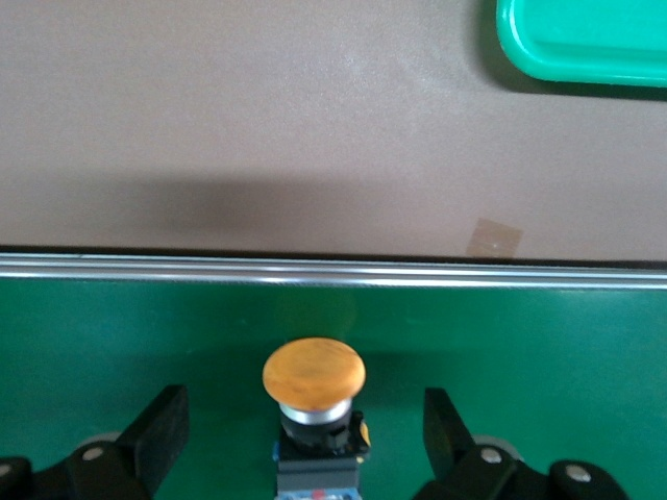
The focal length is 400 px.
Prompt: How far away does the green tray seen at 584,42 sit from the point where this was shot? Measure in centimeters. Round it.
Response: 21 cm

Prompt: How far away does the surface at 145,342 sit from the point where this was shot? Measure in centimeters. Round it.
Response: 17 cm

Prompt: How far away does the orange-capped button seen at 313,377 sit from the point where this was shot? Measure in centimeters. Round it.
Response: 15 cm

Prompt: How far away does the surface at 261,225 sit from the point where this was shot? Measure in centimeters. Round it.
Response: 23 cm

